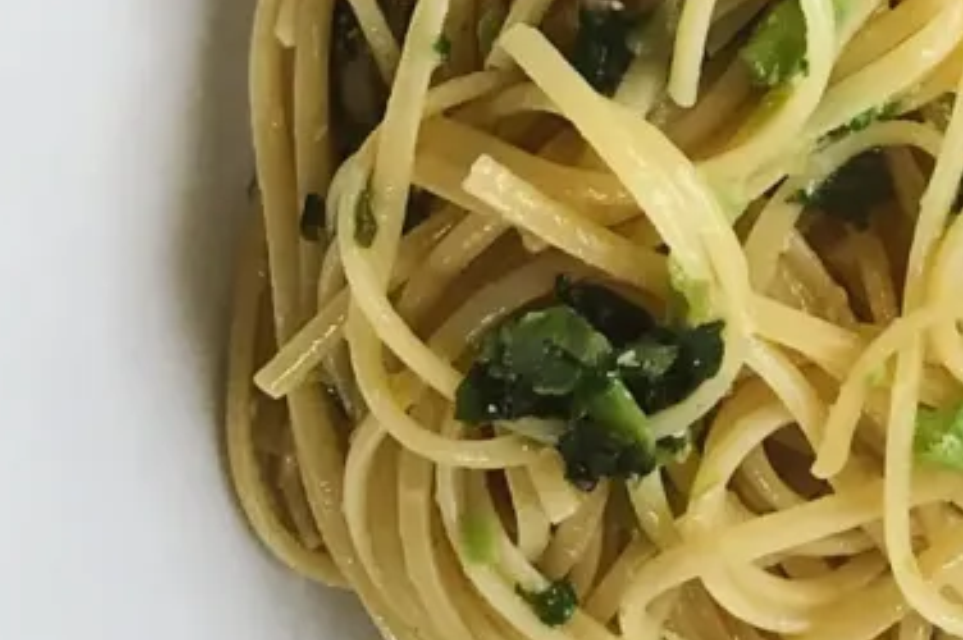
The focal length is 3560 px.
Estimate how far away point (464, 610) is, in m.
0.419
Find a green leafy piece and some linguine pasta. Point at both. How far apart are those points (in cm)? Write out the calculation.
Green leafy piece: at (590, 377), depth ≈ 40.6 cm
Linguine pasta: at (790, 85), depth ≈ 40.7 cm
Offset in the image plane ≈ 4.0 cm
Depth offset = 40.7 - 40.6 = 0.1 cm
Straight-line distance = √(offset in the image plane² + depth offset²) = √(4.0² + 0.1²) = 4.0 cm
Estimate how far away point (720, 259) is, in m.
0.406
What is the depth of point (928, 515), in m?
0.424
